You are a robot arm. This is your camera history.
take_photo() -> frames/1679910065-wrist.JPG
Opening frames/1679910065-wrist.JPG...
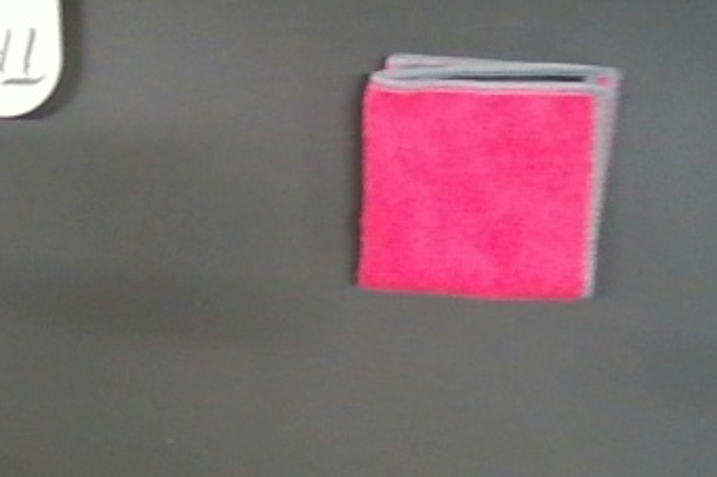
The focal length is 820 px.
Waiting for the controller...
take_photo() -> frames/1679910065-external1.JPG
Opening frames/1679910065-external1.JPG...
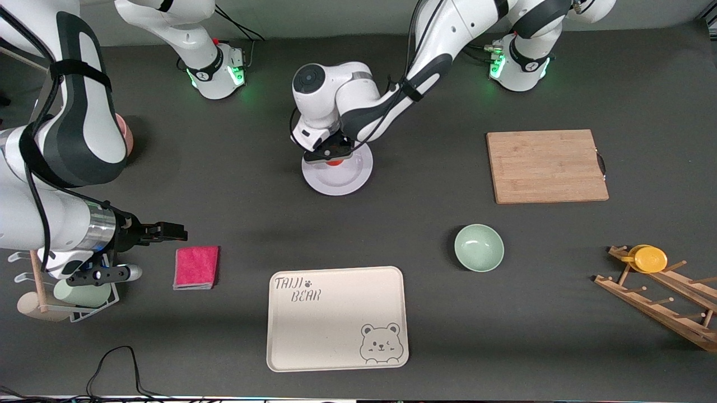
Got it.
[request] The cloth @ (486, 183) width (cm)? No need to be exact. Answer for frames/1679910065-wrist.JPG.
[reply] ~12 centimeters.
